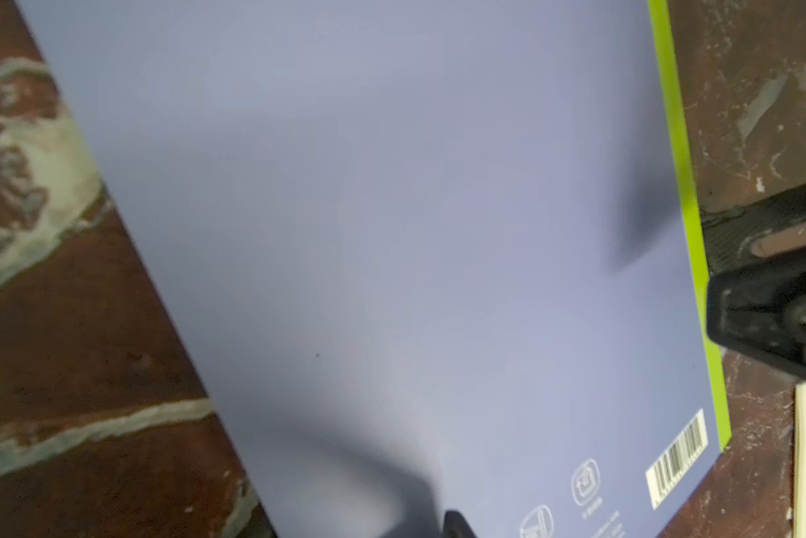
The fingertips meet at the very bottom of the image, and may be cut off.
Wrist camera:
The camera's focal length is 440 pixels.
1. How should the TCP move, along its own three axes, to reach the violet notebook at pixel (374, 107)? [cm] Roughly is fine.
0 cm to the right, then 8 cm up, then 3 cm forward
